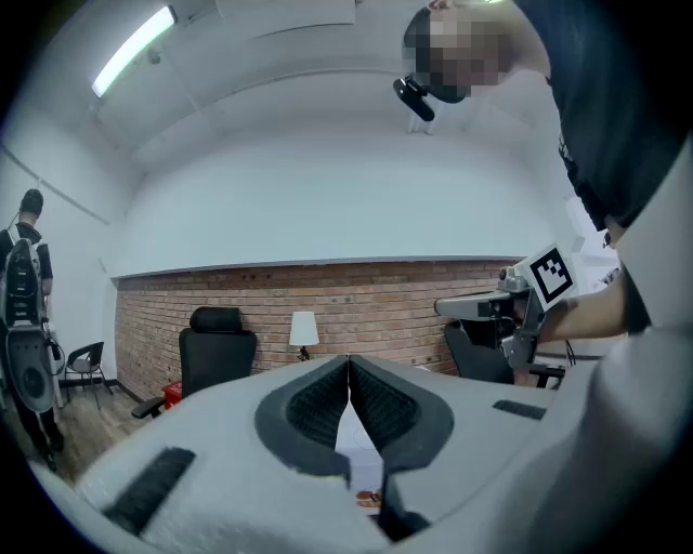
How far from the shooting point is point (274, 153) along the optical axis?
1.190 meters

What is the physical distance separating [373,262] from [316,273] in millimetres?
383

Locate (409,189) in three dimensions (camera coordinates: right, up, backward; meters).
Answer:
(0.460, 0.611, -1.052)

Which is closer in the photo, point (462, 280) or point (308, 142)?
point (462, 280)

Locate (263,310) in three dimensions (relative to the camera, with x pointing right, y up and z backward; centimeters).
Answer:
(-54.4, -23.5, -100.6)

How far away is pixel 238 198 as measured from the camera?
107.2 cm

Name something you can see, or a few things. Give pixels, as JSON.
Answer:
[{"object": "table", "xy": [354, 444]}]

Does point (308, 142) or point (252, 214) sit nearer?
point (252, 214)

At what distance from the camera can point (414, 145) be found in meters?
1.200

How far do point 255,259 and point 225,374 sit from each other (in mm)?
743

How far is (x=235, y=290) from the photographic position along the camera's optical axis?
1040 millimetres

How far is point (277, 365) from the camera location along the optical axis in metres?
0.913

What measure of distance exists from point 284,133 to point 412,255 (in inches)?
66.33

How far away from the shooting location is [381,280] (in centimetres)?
105.3

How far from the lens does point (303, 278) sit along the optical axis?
105.9cm

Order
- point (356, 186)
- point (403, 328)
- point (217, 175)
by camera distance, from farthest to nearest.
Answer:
1. point (217, 175)
2. point (356, 186)
3. point (403, 328)

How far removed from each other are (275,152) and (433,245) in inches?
59.67

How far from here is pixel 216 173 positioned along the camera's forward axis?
116.5cm
